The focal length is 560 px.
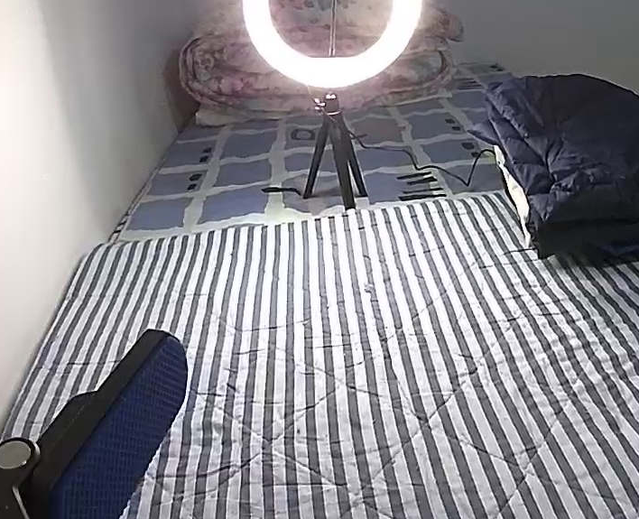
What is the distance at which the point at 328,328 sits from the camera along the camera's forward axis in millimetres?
689

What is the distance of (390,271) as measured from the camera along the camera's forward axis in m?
0.77

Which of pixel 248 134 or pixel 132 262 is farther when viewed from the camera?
pixel 248 134

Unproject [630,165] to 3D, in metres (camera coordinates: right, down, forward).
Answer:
(0.412, -0.119, 0.651)

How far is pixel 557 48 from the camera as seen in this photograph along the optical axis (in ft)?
6.03

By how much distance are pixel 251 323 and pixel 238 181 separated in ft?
1.58

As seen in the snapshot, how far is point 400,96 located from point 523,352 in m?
0.97

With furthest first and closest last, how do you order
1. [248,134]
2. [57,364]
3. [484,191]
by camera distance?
[248,134] → [484,191] → [57,364]

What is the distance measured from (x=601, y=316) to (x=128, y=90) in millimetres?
1044

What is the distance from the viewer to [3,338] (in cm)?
63.5

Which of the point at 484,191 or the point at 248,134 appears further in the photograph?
the point at 248,134

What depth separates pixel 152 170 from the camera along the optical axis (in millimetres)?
1317

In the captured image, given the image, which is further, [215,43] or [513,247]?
[215,43]

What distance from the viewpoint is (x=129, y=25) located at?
114.5 cm

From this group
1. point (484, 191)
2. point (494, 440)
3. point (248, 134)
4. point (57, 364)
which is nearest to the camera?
point (494, 440)

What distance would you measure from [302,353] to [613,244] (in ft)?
1.38

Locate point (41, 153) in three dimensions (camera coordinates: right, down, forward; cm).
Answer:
(-43.3, -14.7, 77.1)

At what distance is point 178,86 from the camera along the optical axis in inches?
61.19

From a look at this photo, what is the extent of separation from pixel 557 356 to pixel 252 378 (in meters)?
0.34

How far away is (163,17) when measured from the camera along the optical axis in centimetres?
140.4

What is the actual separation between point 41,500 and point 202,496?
1.502ft

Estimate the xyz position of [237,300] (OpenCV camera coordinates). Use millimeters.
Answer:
(-114, 57, 766)

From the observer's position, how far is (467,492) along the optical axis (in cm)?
46.6
